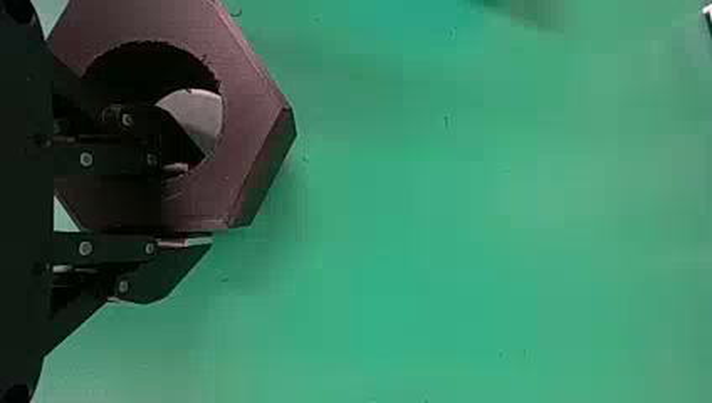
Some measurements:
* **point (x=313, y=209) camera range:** 8.2 in
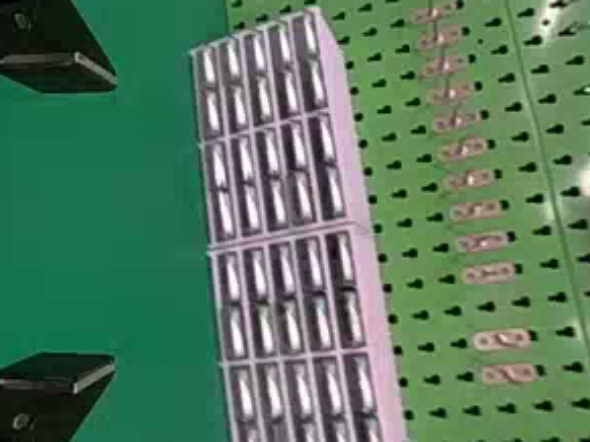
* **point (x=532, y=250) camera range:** 25.0 in
